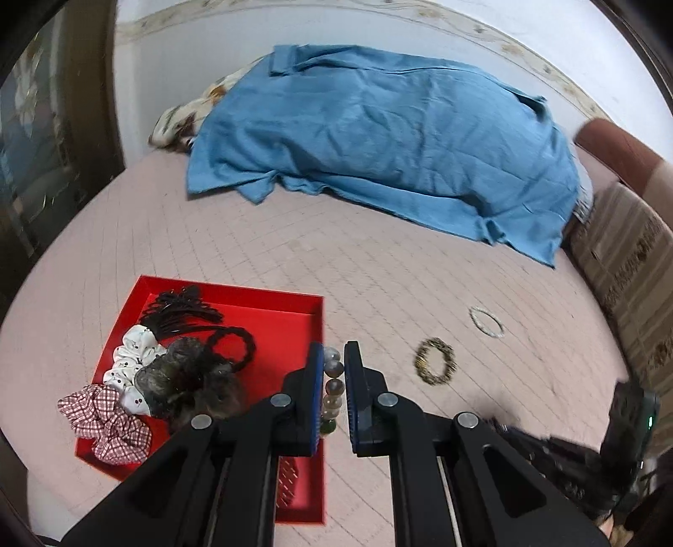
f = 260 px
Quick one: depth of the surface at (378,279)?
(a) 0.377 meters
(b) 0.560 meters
a
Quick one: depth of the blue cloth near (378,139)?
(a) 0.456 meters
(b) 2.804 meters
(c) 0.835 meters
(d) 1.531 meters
a
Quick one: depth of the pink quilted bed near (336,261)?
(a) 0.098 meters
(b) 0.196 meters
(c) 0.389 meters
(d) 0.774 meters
c
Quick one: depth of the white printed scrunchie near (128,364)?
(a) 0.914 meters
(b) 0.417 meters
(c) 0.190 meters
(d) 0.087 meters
c
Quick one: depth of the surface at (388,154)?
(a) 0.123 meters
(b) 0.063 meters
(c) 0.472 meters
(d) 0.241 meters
c
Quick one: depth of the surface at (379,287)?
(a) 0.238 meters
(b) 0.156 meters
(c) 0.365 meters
c
